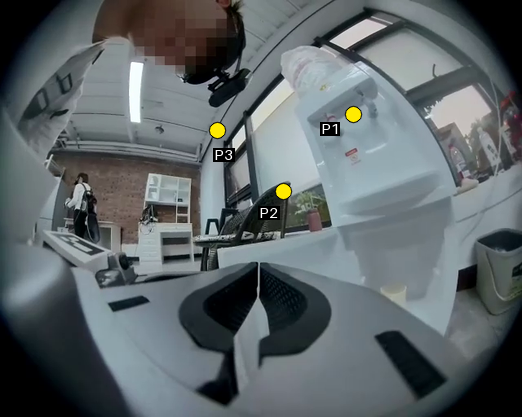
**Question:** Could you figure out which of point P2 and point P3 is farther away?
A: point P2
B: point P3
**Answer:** B: point P3

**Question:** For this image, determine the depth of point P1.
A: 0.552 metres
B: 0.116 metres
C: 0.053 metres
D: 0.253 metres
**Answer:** D: 0.253 metres

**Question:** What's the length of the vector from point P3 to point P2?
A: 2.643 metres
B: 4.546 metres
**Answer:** A: 2.643 metres

